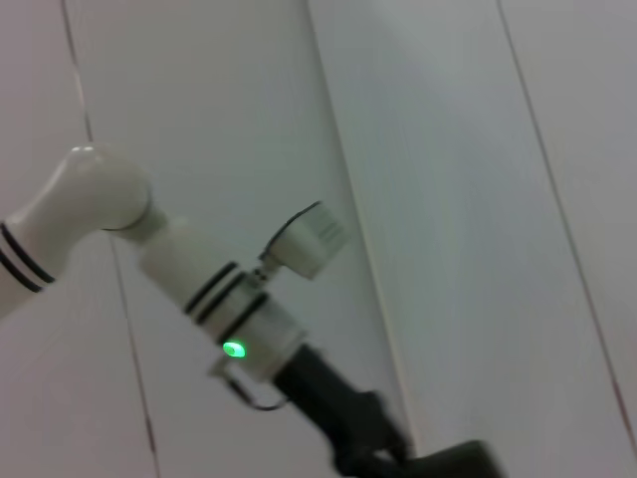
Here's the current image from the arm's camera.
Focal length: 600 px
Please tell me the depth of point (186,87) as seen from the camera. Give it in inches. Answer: about 37.6 inches
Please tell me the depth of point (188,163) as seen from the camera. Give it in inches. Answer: about 36.8 inches
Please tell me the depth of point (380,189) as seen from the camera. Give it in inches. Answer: about 37.5 inches
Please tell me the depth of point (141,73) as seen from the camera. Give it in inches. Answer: about 36.5 inches
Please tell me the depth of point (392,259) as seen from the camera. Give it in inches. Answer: about 37.3 inches
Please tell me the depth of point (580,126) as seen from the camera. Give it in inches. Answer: about 23.3 inches
